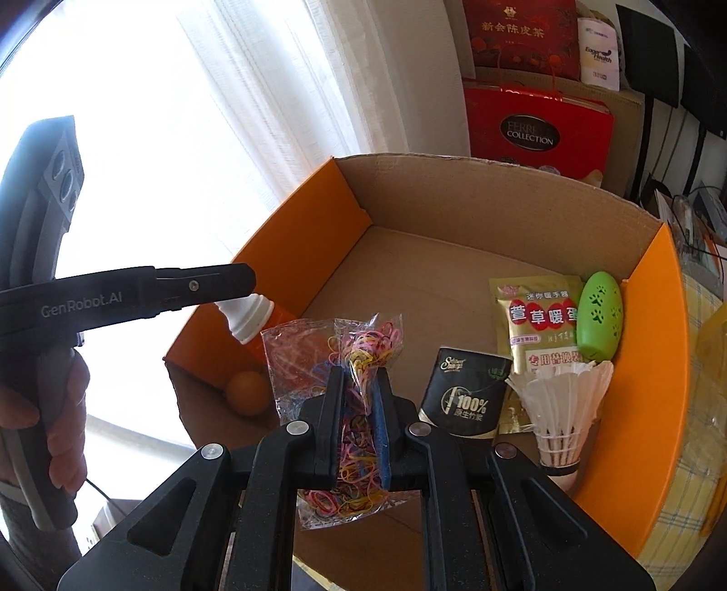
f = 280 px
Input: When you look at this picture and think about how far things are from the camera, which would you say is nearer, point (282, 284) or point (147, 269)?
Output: point (147, 269)
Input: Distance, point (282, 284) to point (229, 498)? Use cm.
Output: 20.1
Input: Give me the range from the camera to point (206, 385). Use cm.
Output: 20.2
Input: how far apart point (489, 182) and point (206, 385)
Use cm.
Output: 27.9
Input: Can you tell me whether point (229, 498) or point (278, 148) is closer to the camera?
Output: point (229, 498)
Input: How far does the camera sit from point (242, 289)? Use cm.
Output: 14.3
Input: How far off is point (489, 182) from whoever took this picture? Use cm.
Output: 18.4
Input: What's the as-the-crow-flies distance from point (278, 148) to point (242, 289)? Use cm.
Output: 21.4
